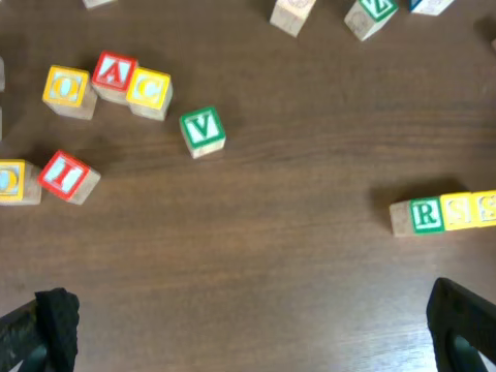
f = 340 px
(1) Robot, how far forward along the tool axis is the green-topped cube at (202, 128) from your fingertips? Round it.
Solution: 20 cm
(2) Would the gripper have to move left or right to meet the green-topped cube at (202, 128)?
Solution: left
